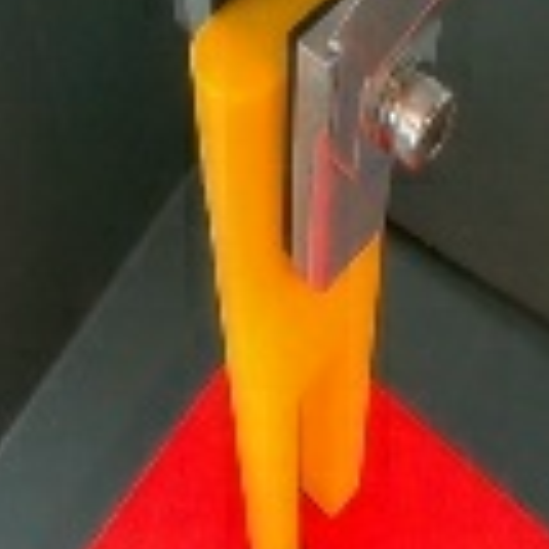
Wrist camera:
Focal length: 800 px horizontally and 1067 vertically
- depth at the spot at pixel (474, 433): 31.1 centimetres
- the spot at pixel (177, 207) vs the bar at (279, 310) nearer: the bar at (279, 310)
- more remote of the spot at pixel (197, 489) and the spot at pixel (397, 223): the spot at pixel (397, 223)
- viewer distance to the spot at pixel (289, 351): 15.9 centimetres
- range to the spot at pixel (346, 505): 24.7 centimetres
- depth of the spot at pixel (7, 135): 29.1 centimetres
